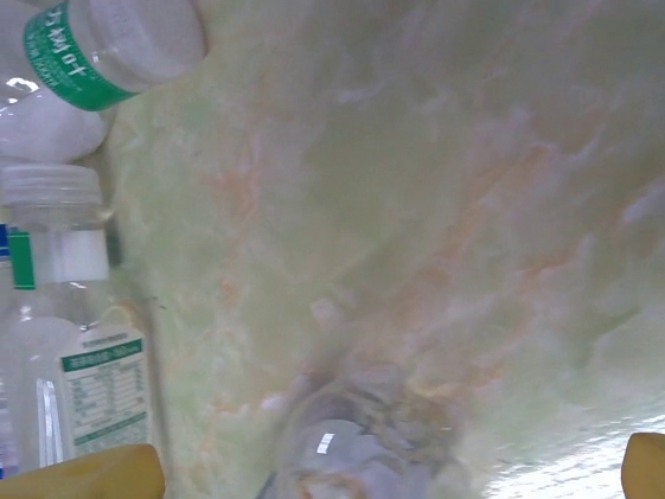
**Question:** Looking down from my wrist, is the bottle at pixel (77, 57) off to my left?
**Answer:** Yes

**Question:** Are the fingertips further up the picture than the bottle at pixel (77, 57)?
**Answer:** No

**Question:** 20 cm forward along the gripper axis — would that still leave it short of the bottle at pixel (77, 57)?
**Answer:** No

